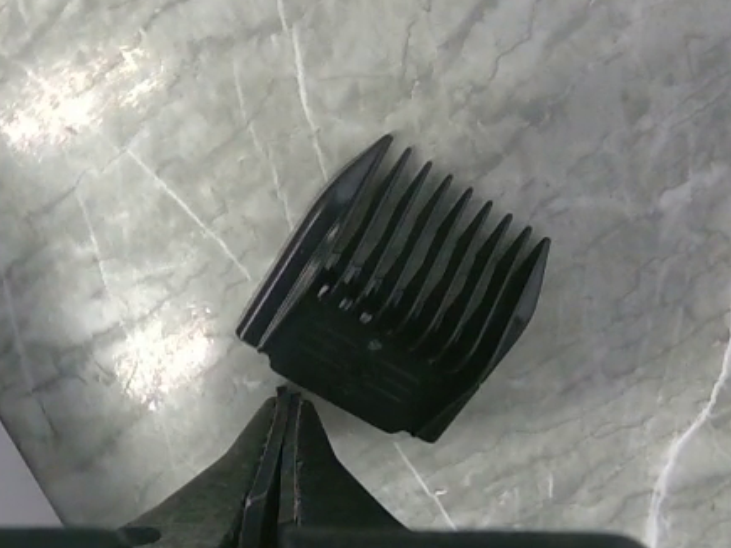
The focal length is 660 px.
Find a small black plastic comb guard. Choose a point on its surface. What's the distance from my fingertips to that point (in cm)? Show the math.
Where the fingertips would meet: at (290, 413), depth ≈ 14.9 cm
Small black plastic comb guard: at (395, 300), depth ≈ 13.2 cm
Ahead = object depth − fingertip depth = 13.2 − 14.9 = -1.7 cm
Right of the fingertips ≈ 2.2 cm
Down from the fingertips ≈ -2.5 cm
Total distance = √(ahead² + right² + down²) = √((-1.7)² + 2.2² + (-2.5)²) = 3.7 cm
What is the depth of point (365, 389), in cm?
14.0
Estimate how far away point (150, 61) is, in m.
0.122
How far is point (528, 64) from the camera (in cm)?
12.1
